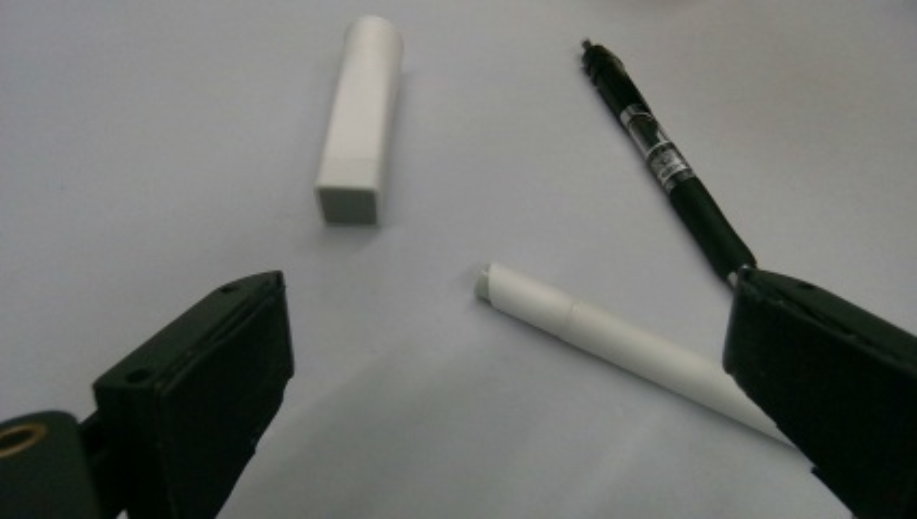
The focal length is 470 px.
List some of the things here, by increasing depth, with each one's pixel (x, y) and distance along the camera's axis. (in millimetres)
white pen: [546, 308], 135 mm
white rectangular stick: [349, 180], 142 mm
black pen: [690, 200], 168 mm

